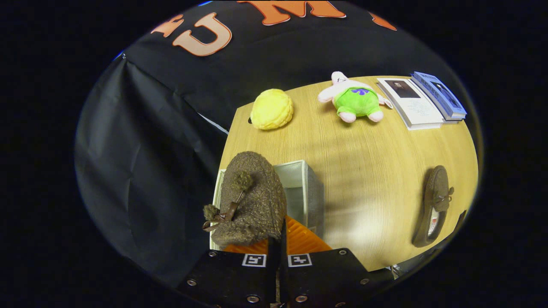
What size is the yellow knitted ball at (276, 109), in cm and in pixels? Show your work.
Real size ≈ 13.7 cm
Edges: (251, 109), (293, 109)
Size in pixels = 293 − 251 = 42 px
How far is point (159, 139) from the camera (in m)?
0.568
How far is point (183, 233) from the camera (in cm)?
55.1
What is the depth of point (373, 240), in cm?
21.6
